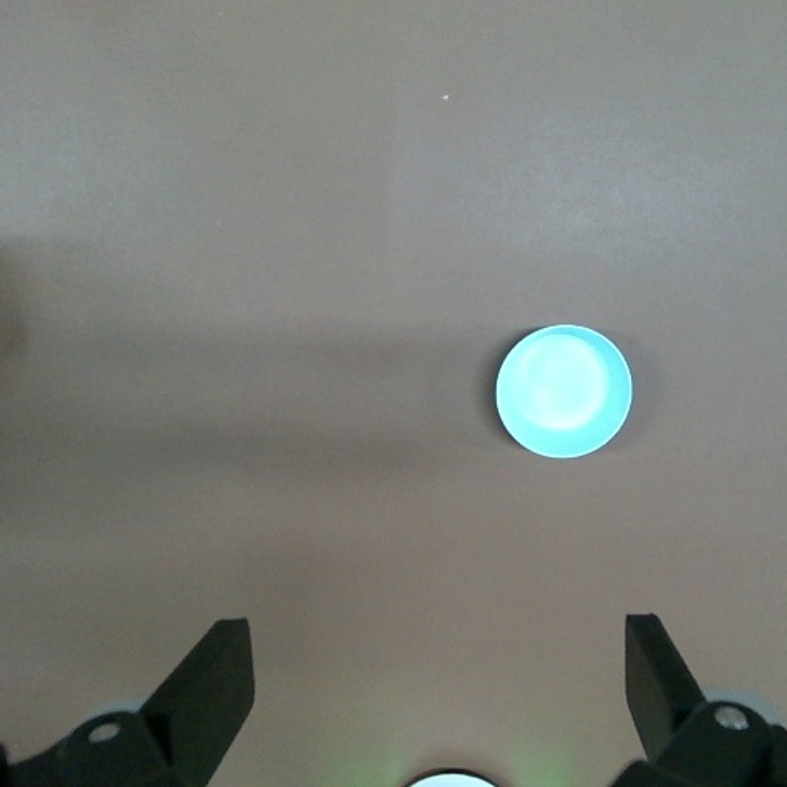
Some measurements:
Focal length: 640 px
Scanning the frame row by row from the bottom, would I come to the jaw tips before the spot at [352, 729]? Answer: No.
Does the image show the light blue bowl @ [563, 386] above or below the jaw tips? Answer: Above.
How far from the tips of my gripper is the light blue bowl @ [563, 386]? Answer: 43.8cm.
